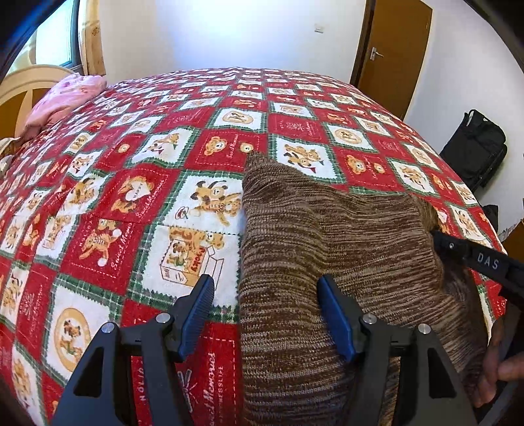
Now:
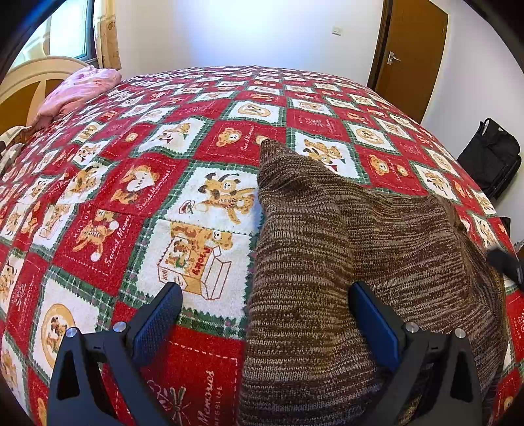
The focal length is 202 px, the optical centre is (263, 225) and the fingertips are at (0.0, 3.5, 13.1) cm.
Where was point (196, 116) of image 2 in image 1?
[184, 126]
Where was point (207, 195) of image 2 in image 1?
[199, 201]
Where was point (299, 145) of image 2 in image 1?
[280, 150]
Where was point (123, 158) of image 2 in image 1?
[118, 169]
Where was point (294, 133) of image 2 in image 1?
[275, 138]
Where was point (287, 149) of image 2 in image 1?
[268, 158]
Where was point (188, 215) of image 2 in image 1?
[184, 220]
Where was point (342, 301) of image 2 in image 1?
[313, 286]
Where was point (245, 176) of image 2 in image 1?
[231, 182]
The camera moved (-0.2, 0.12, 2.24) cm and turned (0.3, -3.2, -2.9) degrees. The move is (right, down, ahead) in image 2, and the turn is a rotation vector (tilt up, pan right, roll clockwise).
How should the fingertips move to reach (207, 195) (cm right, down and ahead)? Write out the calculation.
In image 1: (199, 201)
Lens distortion: small
With the camera's turn undone = (199, 201) rotated by (-0.3, 3.2, 2.9) degrees = (212, 200)
Disparity in x = 212 - 207 = 5 px, too small to triangulate
Estimated depth ≈ 16.0 cm
Right of the camera ≈ -4.6 cm
Down from the camera ≈ -2.5 cm
From the fingertips = (right, down, depth) - fingertips = (-4.6, -2.5, 16.0) - (0.0, 3.5, 13.1) = (-4.6, -6.0, 2.9) cm
Between the fingers? no
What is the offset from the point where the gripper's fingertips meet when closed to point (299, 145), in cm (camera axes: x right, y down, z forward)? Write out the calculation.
In image 1: (280, 150)
Lens distortion: small
With the camera's turn undone = (280, 150) rotated by (-0.3, 3.2, 2.9) degrees = (295, 152)
Disparity in y = 152 - 145 = 7 px, too small to triangulate
Estimated depth ≈ 22.6 cm
Right of the camera ≈ 4.3 cm
Down from the camera ≈ -9.6 cm
From the fingertips = (right, down, depth) - fingertips = (4.3, -9.6, 22.6) - (0.0, 3.5, 13.1) = (4.3, -13.1, 9.5) cm
Between the fingers? no
